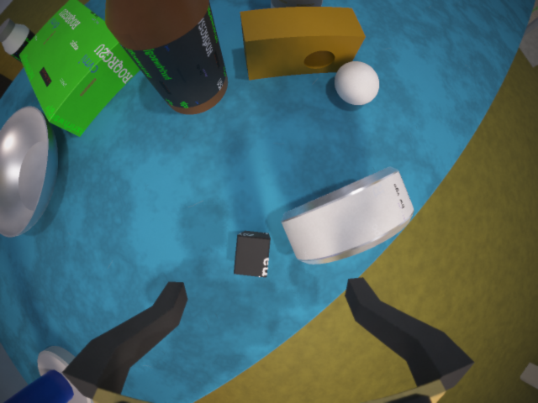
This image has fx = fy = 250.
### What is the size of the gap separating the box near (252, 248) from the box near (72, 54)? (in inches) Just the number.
7.6

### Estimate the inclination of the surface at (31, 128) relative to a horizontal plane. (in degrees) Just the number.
47

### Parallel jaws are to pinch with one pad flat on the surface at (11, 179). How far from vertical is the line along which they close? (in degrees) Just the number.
41

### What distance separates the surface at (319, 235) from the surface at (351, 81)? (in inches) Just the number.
5.1

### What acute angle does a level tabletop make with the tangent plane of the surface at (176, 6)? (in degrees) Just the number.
61

